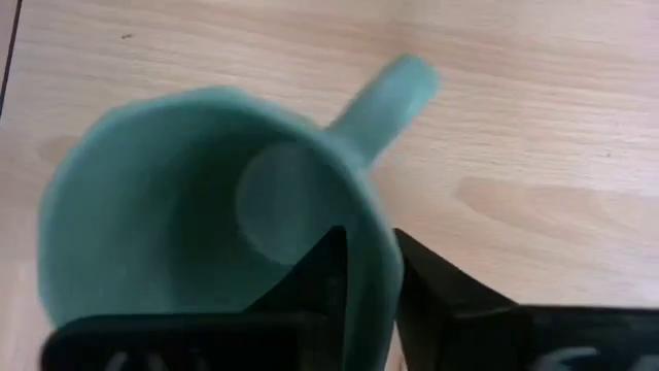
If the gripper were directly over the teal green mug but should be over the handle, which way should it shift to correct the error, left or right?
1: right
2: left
1
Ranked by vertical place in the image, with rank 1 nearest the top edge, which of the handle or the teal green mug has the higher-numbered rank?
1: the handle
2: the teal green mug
2
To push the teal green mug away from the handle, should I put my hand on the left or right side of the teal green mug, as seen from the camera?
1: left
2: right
2
